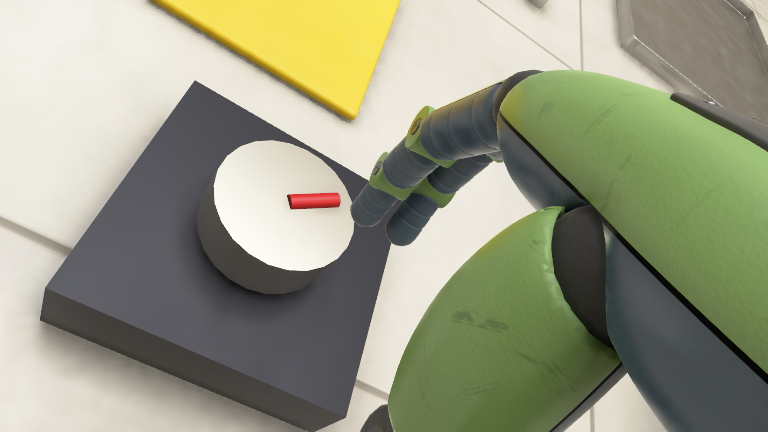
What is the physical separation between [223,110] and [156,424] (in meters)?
0.212

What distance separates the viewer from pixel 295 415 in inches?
13.76

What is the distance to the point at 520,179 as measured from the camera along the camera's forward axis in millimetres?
106

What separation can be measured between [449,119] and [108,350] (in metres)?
0.275

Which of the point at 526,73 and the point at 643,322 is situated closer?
the point at 643,322

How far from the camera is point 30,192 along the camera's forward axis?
0.350 metres

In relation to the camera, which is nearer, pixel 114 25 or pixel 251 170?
pixel 251 170

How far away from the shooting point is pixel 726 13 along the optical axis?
1.491 metres

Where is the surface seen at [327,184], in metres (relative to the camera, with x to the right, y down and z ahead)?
(-0.036, -0.020, 0.356)

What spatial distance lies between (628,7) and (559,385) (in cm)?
112.4

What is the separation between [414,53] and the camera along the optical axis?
25.41 inches

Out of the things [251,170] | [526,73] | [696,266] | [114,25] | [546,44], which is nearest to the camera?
[696,266]

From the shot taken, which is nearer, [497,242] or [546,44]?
[497,242]

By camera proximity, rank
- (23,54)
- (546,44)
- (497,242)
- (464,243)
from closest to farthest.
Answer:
(497,242) → (23,54) → (464,243) → (546,44)

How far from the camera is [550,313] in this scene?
0.078 m

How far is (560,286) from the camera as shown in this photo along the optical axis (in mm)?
79

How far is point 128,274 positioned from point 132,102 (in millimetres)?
171

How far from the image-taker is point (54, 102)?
388 mm

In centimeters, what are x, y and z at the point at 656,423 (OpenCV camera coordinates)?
(27.3, 20.8, 55.3)

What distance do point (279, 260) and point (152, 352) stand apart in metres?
0.093

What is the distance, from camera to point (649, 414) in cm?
55.4

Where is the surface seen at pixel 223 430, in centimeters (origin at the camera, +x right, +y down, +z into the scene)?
(-9.9, 13.3, 34.2)

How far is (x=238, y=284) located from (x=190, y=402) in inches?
3.09
